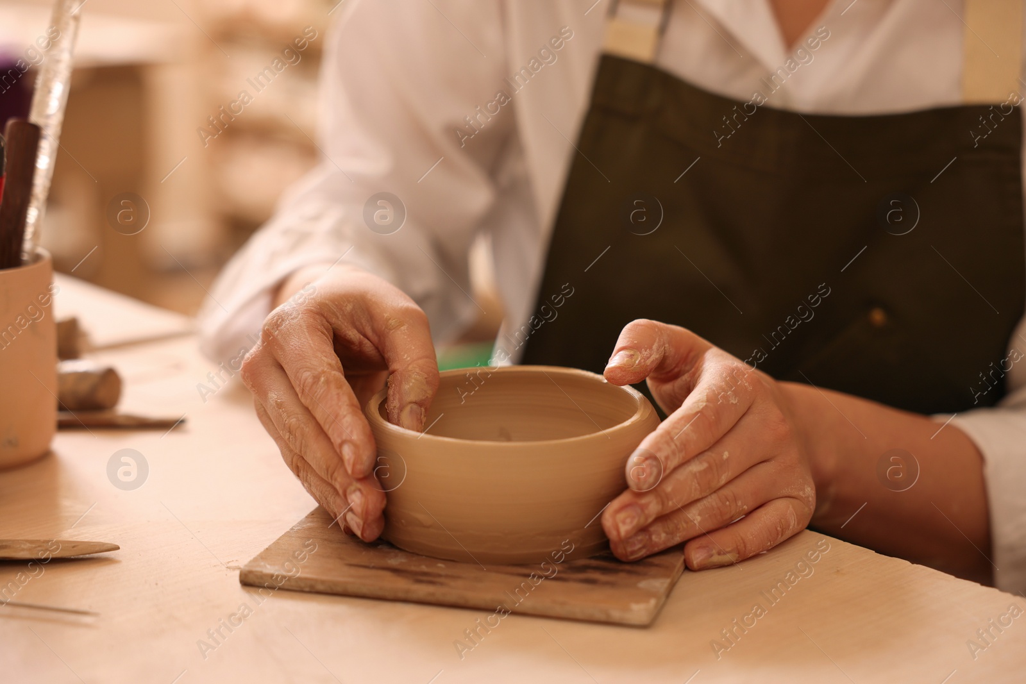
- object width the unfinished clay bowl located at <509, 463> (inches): 5.2
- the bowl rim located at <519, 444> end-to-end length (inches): 5.4
